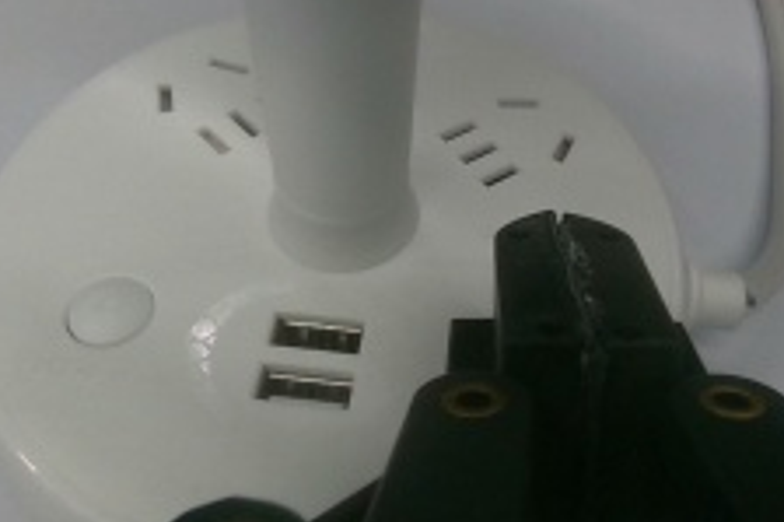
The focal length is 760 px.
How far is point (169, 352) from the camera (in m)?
0.109
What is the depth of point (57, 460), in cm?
9.9
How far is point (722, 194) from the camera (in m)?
0.184
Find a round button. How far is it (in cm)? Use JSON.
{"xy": [110, 310], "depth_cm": 11.2}
